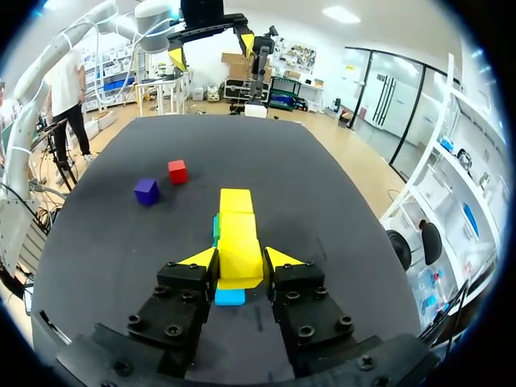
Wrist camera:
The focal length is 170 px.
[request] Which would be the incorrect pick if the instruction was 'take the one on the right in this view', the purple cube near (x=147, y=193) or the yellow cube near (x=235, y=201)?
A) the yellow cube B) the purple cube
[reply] B)
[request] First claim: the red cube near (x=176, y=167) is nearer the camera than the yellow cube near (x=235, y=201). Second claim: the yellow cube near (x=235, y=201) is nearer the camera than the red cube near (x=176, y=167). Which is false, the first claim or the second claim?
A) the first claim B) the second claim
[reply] A)
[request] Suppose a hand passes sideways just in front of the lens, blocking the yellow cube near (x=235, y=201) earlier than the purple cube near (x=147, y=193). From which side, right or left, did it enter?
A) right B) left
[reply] A)
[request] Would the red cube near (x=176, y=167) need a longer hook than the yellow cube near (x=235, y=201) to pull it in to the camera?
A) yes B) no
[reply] A)
